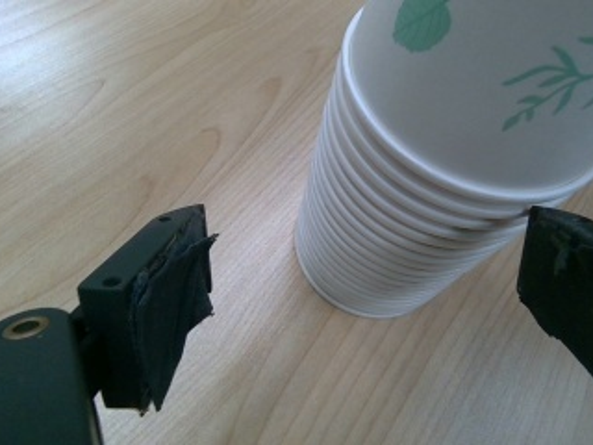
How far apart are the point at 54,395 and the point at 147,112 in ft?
0.594

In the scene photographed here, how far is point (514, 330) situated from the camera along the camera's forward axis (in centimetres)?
17.6

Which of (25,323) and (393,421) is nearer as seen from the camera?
(25,323)

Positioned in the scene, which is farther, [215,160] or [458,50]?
[215,160]

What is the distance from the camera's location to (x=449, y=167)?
0.304ft

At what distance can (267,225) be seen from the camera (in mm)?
188

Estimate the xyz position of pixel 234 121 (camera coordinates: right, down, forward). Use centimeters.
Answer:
(-3.2, -5.3, 21.3)

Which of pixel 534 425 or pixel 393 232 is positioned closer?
pixel 393 232

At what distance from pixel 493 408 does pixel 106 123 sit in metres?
0.220

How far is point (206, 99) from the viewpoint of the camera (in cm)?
21.8

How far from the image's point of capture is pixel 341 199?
10.4cm

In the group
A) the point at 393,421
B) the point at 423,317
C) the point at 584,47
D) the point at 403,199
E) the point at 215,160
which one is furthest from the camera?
the point at 215,160

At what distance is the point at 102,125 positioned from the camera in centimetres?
20.3

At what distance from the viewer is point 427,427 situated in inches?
6.09

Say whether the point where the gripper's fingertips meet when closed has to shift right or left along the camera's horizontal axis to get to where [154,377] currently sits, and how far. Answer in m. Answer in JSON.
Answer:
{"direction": "left", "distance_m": 0.043}

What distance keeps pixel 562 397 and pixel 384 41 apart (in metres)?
0.169

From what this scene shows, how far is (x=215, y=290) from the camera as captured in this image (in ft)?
0.563

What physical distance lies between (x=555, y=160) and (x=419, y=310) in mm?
105

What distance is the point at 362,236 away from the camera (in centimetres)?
10.9

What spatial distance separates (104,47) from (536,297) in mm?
240

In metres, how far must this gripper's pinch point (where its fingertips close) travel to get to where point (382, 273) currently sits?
0.022

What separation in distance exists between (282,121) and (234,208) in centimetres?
5.8

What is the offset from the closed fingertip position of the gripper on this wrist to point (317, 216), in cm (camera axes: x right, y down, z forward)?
(-1.0, -1.0, 2.0)

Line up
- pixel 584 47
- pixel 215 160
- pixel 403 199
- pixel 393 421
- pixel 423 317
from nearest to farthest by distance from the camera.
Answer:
1. pixel 584 47
2. pixel 403 199
3. pixel 393 421
4. pixel 423 317
5. pixel 215 160

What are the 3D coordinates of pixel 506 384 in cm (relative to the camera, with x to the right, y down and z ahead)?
(9.0, 6.9, 16.5)

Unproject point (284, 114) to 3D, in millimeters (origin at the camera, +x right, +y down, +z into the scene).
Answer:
(-6, -59, 219)

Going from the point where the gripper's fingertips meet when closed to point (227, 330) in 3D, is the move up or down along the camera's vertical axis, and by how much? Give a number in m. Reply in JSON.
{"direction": "down", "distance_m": 0.036}
